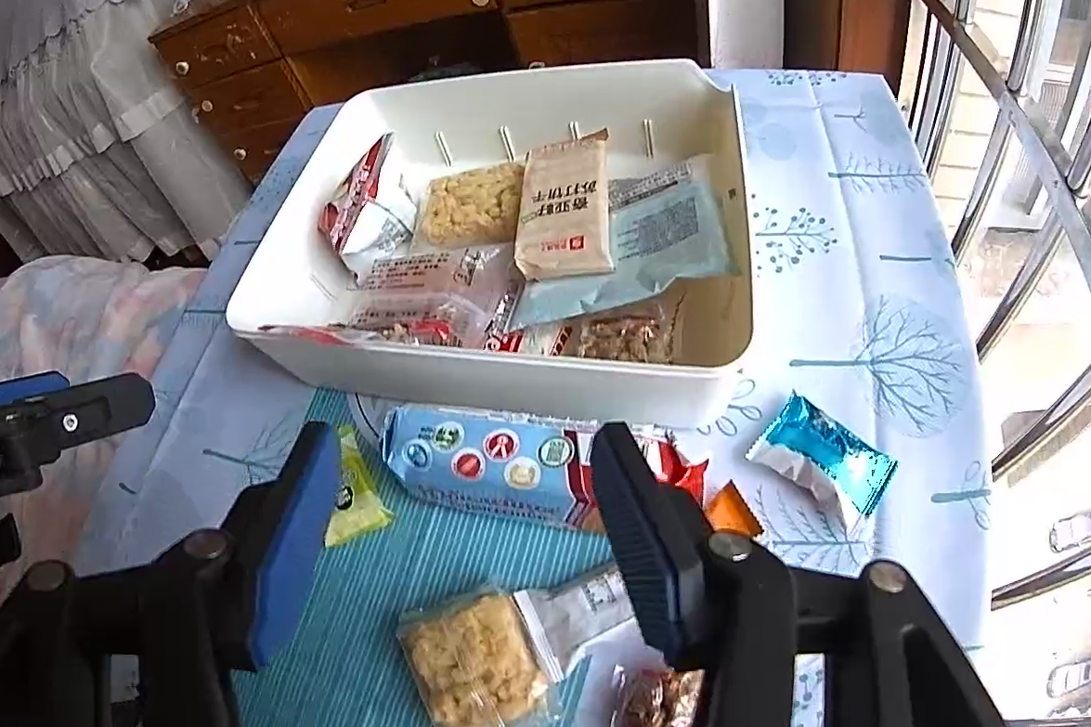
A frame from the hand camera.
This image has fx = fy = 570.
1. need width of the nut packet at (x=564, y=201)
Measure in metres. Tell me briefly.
About 0.057m across.
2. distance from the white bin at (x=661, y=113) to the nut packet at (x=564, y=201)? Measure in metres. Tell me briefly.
approx 0.118m
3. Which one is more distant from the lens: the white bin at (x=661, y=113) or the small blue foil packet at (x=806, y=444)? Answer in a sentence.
The white bin is further.
